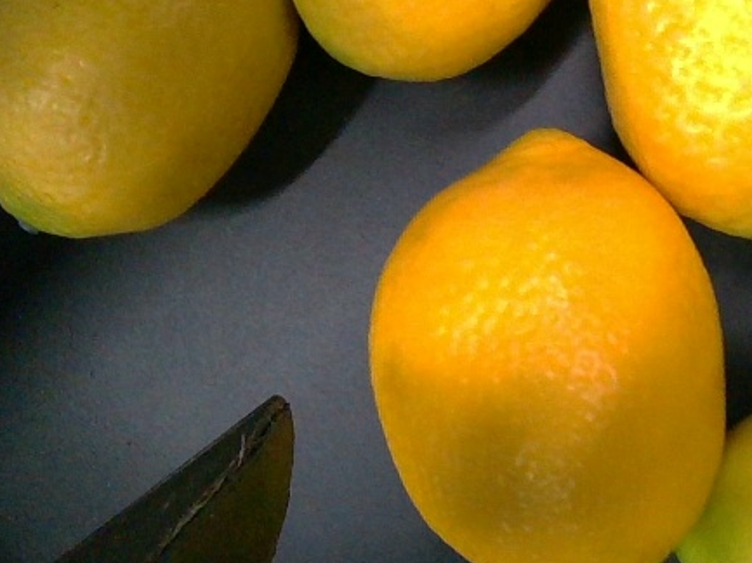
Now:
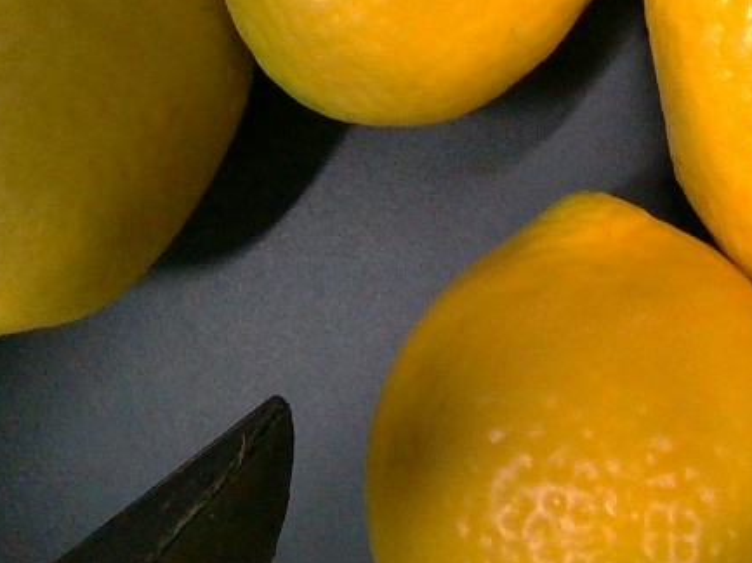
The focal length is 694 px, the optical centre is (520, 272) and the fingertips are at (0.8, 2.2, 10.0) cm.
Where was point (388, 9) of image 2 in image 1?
out of view
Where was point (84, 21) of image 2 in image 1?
out of view
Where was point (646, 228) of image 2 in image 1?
[584, 149]
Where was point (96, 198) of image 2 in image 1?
[182, 121]
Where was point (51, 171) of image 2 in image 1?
[154, 95]
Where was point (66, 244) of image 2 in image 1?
[157, 155]
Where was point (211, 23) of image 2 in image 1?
out of view
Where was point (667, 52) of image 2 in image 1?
[600, 23]
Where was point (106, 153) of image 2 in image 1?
[193, 87]
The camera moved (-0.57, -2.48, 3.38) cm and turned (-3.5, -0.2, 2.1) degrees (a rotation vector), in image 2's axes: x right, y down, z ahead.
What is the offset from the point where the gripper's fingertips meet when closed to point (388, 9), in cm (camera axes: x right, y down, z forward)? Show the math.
Match in image 1: out of view, so can't triangulate
Depth ≈ 8.2 cm
Right of the camera = (x − centre x) × depth / focal length = (388 − 520) × 8.2 / 694 = -1.6 cm
Down from the camera = (y − centre y) × depth / focal length = (9 − 272) × 8.2 / 694 = -3.1 cm
From the fingertips = (right, down, depth) − fingertips = (-1.6, -3.1, 8.2) − (0.8, 2.2, 10.0) = (-2.4, -5.3, -1.8) cm
Would closing now pinch that exact spot? no
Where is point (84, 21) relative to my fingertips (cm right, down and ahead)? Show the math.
Match in image 1: out of view, so can't triangulate
Depth ≈ 9.1 cm
Right of the camera = (x − centre x) × depth / focal length = (84 − 520) × 9.1 / 694 = -5.7 cm
Down from the camera = (y − centre y) × depth / focal length = (21 − 272) × 9.1 / 694 = -3.3 cm
From the fingertips = (right, down, depth) − fingertips = (-5.7, -3.3, 9.1) − (0.8, 2.2, 10.0) = (-6.5, -5.5, -0.9) cm
Would closing now pinch that exact spot? no
